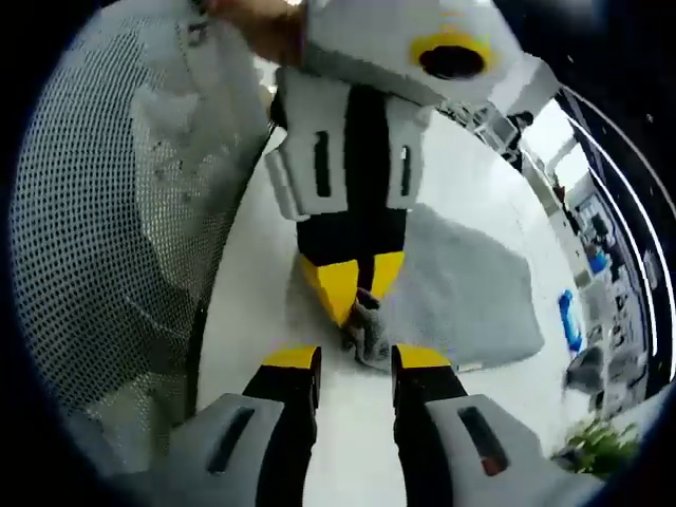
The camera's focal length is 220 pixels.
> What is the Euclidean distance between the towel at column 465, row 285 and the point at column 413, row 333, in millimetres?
roughly 104 millimetres
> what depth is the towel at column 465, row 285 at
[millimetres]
Around 235 millimetres.
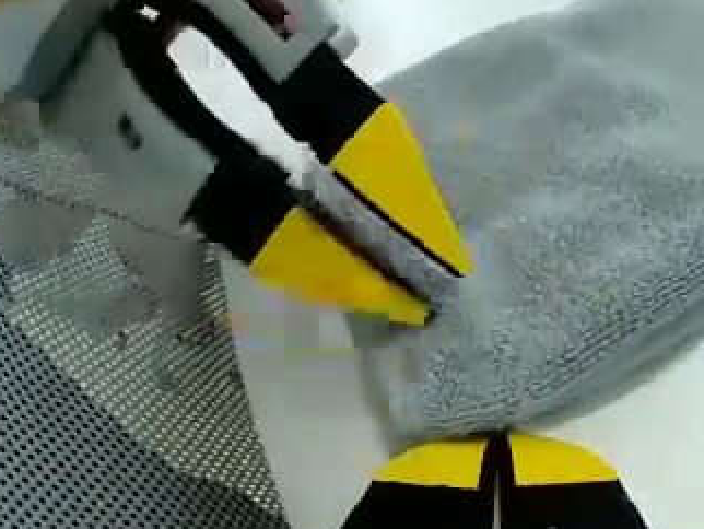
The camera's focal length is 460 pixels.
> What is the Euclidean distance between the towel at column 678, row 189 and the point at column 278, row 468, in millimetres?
roughly 164 millimetres
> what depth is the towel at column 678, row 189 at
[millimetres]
Around 117 millimetres.
